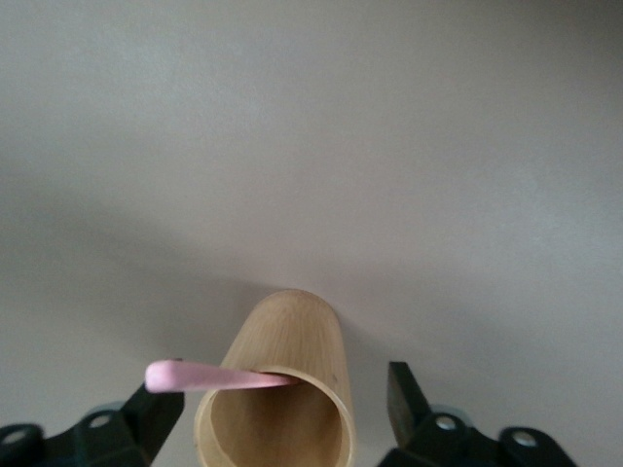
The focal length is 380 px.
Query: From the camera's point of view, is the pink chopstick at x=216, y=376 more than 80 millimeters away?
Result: Yes.
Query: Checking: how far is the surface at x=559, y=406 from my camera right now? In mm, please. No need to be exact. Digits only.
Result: 313
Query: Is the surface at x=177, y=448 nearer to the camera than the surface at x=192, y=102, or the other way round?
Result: surface at x=192, y=102
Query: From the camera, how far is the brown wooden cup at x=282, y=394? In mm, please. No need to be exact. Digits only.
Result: 284
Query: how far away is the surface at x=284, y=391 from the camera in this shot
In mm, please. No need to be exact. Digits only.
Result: 287
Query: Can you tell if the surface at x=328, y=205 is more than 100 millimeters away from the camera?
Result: Yes.
